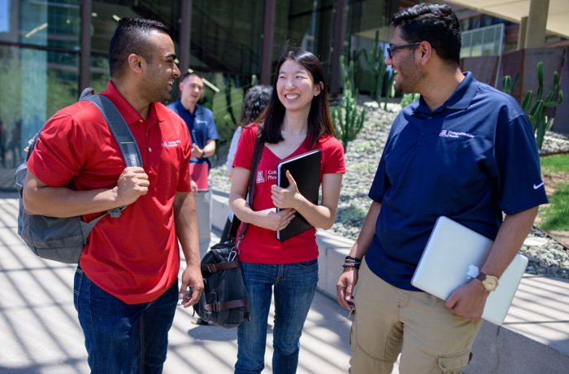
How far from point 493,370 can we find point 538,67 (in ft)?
23.3

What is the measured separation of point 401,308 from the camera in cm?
207

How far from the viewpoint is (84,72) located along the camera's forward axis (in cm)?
1127

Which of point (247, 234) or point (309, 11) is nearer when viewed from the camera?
point (247, 234)

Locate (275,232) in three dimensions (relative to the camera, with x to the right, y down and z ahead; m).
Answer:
(-0.04, 0.21, 2.50)

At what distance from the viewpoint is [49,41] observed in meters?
10.8

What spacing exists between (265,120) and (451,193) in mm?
1072

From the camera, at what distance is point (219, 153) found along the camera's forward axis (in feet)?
44.6

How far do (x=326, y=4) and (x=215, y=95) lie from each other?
432 centimetres

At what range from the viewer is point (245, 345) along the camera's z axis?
2.50m

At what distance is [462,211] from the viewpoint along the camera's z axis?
1953 millimetres

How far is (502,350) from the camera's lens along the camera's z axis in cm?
320

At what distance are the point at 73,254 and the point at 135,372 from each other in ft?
1.74

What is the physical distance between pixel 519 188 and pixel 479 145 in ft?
0.64

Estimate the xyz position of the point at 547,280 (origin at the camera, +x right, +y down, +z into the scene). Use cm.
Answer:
(218, 78, 446)

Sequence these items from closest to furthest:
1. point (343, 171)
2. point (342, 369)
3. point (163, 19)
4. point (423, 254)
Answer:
point (423, 254) < point (343, 171) < point (342, 369) < point (163, 19)

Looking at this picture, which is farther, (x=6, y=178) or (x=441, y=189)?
(x=6, y=178)

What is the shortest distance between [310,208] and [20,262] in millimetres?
4159

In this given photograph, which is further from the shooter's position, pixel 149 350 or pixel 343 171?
pixel 343 171

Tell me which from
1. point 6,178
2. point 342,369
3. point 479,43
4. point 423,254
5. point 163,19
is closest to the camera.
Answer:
point 423,254

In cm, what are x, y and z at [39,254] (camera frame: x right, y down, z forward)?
(-90, 25, 197)

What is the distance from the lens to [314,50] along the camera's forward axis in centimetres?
1561

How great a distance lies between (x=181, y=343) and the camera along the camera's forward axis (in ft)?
12.6
